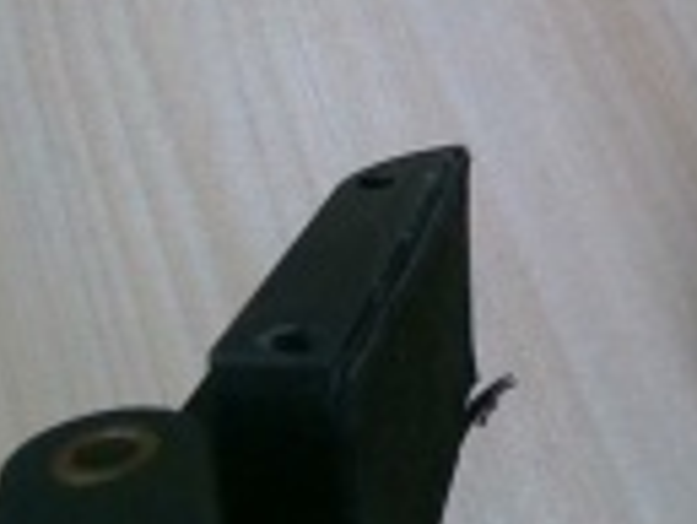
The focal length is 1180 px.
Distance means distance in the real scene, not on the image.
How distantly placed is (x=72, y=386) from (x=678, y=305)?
0.286ft

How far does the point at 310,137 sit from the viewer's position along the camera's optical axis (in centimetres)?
16.9

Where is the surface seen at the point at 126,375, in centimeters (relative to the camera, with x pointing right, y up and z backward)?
(-2.9, -1.5, -17.8)

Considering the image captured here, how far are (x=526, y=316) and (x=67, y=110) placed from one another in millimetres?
79

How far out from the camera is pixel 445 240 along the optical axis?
9.4 cm

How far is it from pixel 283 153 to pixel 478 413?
1.80 inches

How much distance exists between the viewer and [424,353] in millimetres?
88

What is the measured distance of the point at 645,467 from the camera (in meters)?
0.143

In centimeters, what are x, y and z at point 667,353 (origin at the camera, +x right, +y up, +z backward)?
(3.9, -1.2, -14.3)

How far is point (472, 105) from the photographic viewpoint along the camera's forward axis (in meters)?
0.158

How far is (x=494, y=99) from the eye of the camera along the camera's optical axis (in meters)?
0.157

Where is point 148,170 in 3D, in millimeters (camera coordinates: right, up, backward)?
(-27, 14, -180)

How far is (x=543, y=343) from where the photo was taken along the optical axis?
0.494 feet

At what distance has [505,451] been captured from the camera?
15.1 cm

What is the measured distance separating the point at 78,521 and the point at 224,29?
4.69 inches

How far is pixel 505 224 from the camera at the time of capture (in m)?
0.154

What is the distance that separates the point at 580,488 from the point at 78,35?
0.334 feet

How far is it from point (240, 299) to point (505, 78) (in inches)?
1.87
